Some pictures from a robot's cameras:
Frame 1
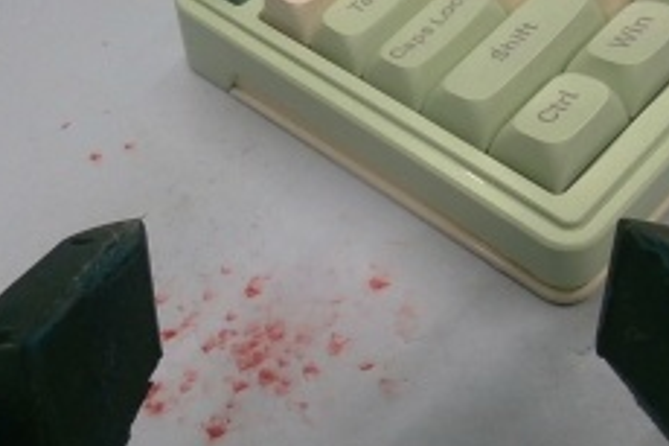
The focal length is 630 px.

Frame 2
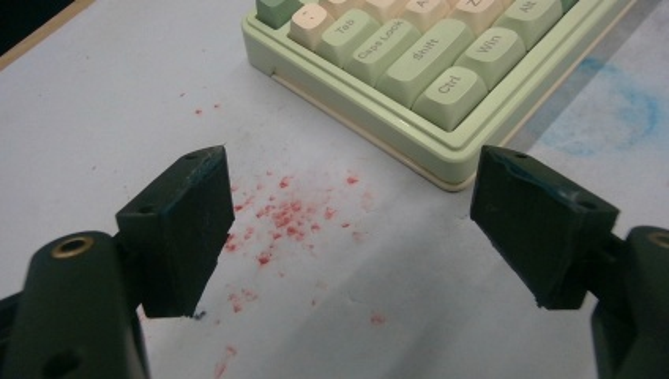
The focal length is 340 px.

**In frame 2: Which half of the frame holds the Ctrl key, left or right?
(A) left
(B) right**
B

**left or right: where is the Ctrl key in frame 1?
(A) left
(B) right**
B

